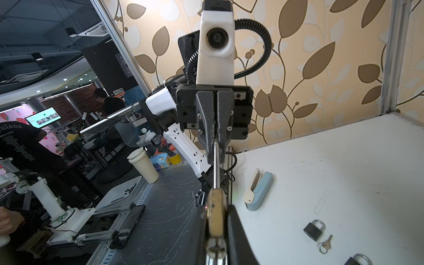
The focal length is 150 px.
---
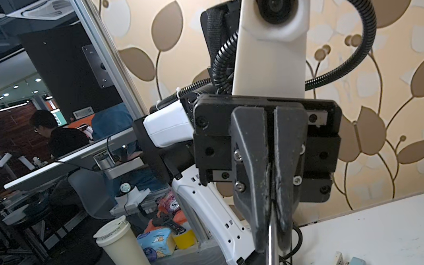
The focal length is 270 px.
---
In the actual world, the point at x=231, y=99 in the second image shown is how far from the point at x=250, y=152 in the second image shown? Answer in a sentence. The point at x=231, y=99 in the second image shown and the point at x=250, y=152 in the second image shown are 5.0 centimetres apart.
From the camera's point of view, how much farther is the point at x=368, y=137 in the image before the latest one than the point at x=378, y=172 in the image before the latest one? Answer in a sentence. The depth offset of the point at x=368, y=137 in the image before the latest one relative to the point at x=378, y=172 in the image before the latest one is 11.7 centimetres.
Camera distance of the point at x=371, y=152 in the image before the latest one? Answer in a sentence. Along the camera's viewing axis, the point at x=371, y=152 in the image before the latest one is 51.9 centimetres out.
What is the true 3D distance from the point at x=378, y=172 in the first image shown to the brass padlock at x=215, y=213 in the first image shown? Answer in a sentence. The distance of the point at x=378, y=172 in the first image shown from the brass padlock at x=215, y=213 in the first image shown is about 62.8 centimetres.
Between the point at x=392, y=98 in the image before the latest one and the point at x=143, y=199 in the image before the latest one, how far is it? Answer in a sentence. The 3D distance between the point at x=143, y=199 in the image before the latest one and the point at x=392, y=98 in the image before the latest one comes to 122.2 centimetres.
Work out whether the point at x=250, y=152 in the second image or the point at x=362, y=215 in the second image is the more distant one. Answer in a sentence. Of the point at x=250, y=152 in the second image and the point at x=362, y=215 in the second image, the one sitting further away is the point at x=362, y=215 in the second image.
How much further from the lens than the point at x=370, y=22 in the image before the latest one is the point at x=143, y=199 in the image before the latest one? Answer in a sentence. From the viewpoint, the point at x=143, y=199 in the image before the latest one is farther than the point at x=370, y=22 in the image before the latest one by approximately 20.4 centimetres.
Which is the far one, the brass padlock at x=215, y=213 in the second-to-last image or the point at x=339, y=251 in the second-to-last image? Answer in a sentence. Out of the brass padlock at x=215, y=213 in the second-to-last image and the point at x=339, y=251 in the second-to-last image, the one further from the camera is the point at x=339, y=251 in the second-to-last image.
